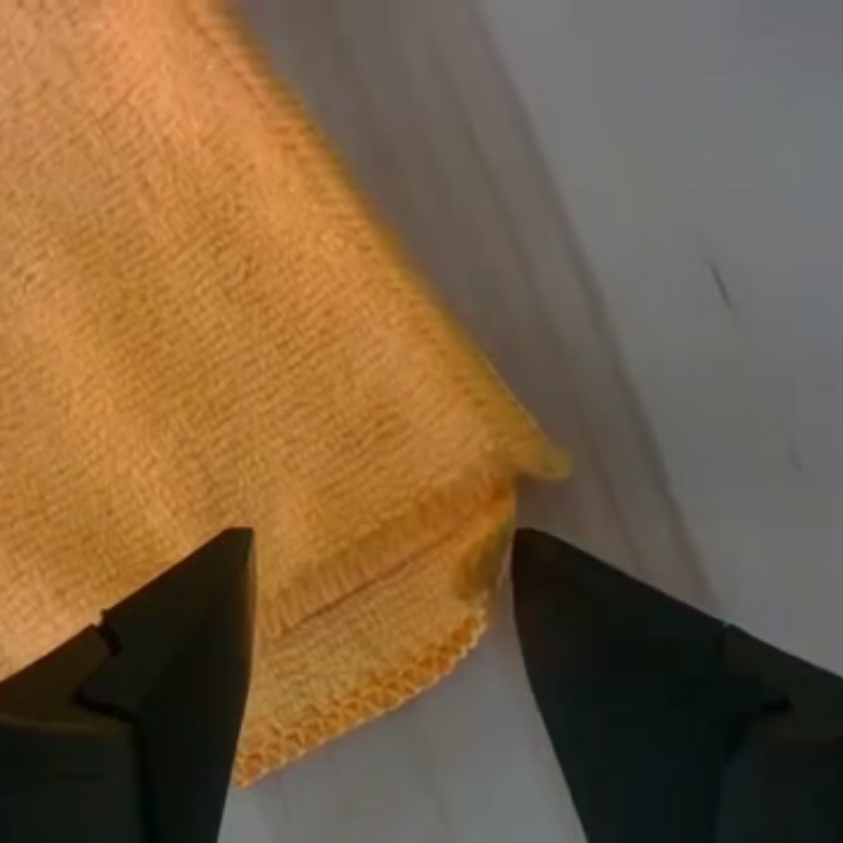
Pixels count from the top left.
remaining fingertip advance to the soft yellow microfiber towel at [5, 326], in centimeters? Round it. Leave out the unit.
3
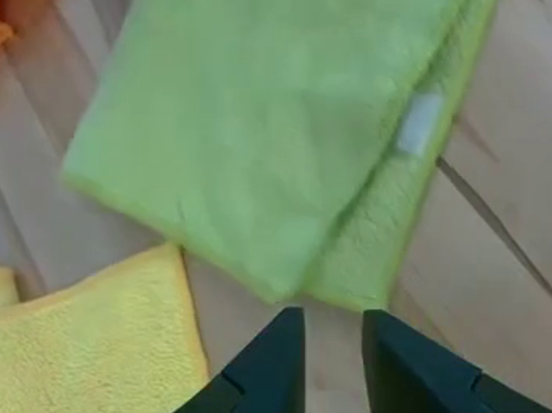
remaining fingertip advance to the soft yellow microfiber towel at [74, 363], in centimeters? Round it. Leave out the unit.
10
